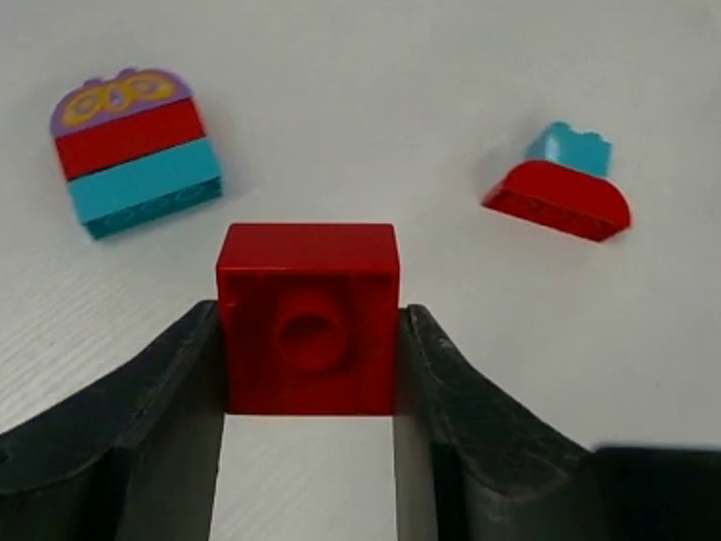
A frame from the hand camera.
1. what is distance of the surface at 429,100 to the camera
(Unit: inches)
about 14.8in
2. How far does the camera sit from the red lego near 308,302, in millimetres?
about 126mm
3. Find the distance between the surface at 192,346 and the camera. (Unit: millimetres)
about 117mm
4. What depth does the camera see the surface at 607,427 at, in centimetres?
about 35.4cm
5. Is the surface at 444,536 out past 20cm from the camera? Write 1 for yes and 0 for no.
0
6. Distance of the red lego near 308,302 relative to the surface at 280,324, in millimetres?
about 6mm
